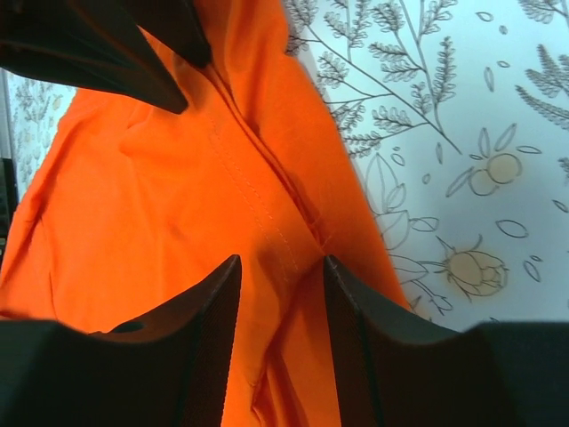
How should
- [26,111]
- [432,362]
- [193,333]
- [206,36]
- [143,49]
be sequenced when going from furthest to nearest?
[26,111]
[206,36]
[143,49]
[193,333]
[432,362]

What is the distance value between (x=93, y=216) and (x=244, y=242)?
0.539ft

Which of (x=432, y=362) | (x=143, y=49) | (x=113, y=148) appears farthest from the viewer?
(x=113, y=148)

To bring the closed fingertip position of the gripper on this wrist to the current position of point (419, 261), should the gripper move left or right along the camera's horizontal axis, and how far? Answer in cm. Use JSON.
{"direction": "right", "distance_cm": 5.4}

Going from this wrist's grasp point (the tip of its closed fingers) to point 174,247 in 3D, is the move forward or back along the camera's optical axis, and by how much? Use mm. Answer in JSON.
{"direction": "forward", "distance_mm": 59}

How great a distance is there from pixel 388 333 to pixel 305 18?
0.159m

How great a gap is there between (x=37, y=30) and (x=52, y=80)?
2.5cm

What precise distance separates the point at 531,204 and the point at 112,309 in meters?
0.261

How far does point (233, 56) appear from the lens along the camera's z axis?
0.548 ft

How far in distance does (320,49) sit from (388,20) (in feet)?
0.108

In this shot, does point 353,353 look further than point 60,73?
No

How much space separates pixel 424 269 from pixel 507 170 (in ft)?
0.152

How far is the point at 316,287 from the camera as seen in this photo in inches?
6.15

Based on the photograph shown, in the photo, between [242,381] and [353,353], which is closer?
[353,353]

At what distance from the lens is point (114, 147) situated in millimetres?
258

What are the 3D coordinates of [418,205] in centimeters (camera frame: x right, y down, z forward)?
(5.3, -0.5, 13.8)

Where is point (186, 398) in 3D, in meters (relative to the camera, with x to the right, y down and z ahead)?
(-0.019, 0.035, 0.067)

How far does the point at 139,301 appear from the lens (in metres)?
0.237

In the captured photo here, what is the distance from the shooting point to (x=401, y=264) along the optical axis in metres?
0.141

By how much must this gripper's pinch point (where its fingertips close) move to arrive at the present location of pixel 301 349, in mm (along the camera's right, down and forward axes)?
(9, 42, 12)

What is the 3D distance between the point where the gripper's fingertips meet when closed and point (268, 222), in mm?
22

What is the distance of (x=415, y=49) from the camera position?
141 millimetres

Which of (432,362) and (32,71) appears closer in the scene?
(432,362)

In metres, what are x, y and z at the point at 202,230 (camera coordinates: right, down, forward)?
(-0.045, 0.007, 0.192)

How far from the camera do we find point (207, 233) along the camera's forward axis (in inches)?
7.46

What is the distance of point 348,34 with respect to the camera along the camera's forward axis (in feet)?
0.519

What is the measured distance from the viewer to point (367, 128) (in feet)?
0.498
